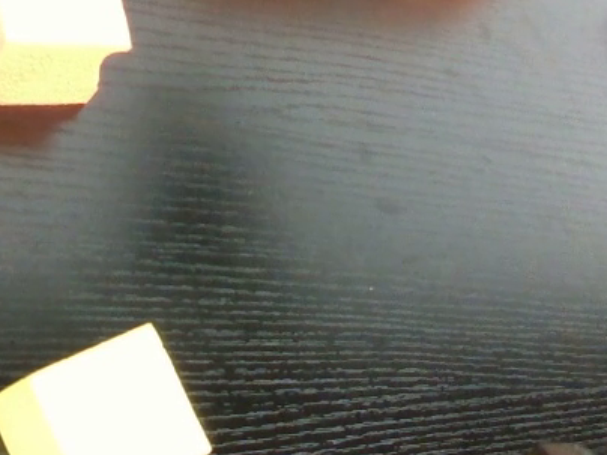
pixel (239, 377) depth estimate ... 27.9 cm
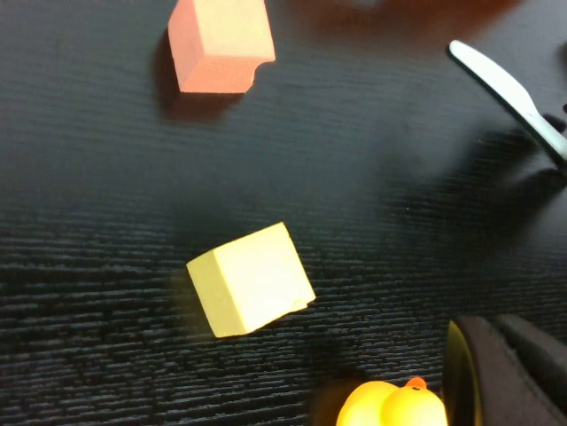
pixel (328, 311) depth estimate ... 27.3 cm
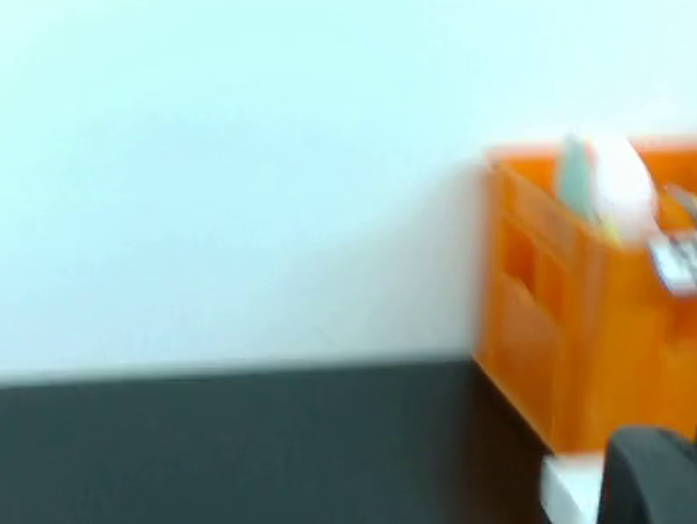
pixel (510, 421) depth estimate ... 62.5 cm
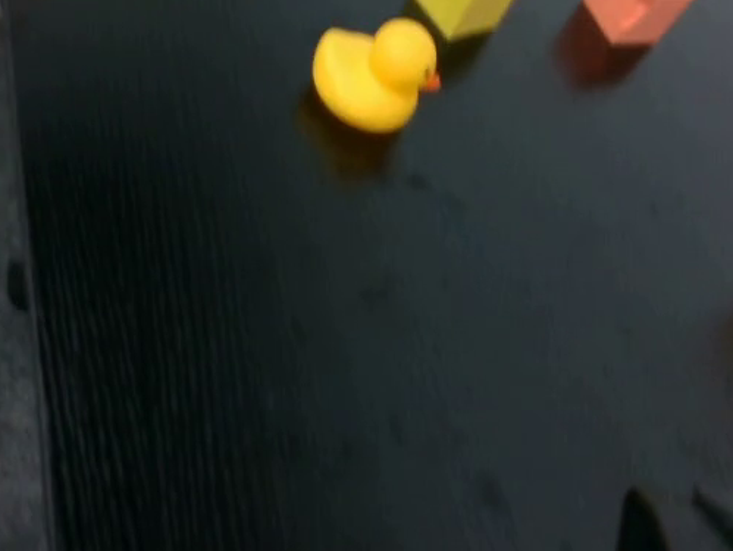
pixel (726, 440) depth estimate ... 37.8 cm
